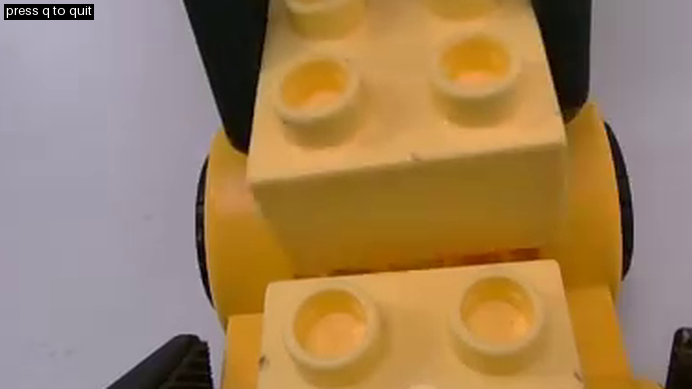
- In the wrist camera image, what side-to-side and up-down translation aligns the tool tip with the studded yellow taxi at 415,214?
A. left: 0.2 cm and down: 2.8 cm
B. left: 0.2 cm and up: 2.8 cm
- B.
